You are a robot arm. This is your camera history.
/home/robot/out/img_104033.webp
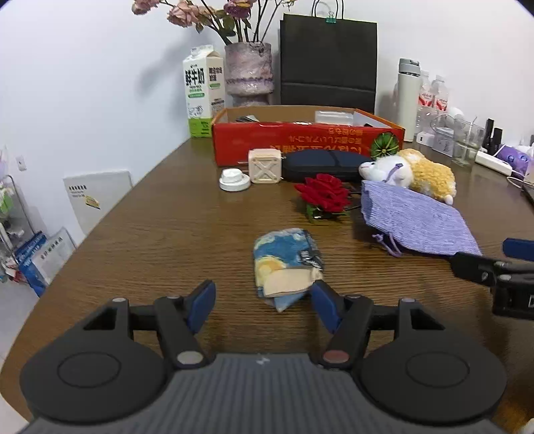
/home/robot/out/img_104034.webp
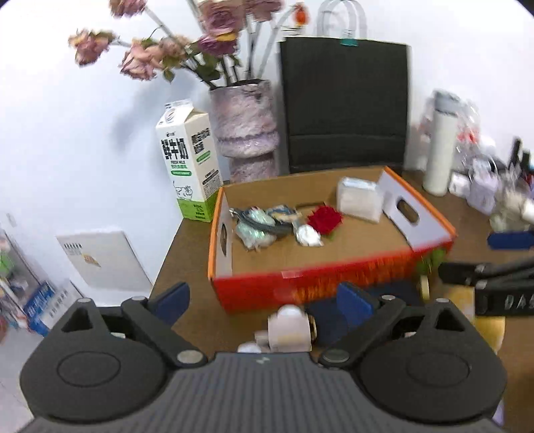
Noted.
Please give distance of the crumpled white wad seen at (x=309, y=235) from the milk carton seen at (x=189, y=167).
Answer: 23.3 cm
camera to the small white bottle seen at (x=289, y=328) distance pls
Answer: 23.8 cm
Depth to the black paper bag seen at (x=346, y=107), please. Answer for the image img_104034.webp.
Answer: 42.5 cm
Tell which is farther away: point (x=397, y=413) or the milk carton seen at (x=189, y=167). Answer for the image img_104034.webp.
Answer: the milk carton seen at (x=189, y=167)
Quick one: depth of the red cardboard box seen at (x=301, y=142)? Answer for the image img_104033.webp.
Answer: 37.0 cm
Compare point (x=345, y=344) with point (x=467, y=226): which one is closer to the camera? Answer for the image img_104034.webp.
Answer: point (x=345, y=344)
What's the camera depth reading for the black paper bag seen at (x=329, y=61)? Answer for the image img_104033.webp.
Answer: 52.4 cm
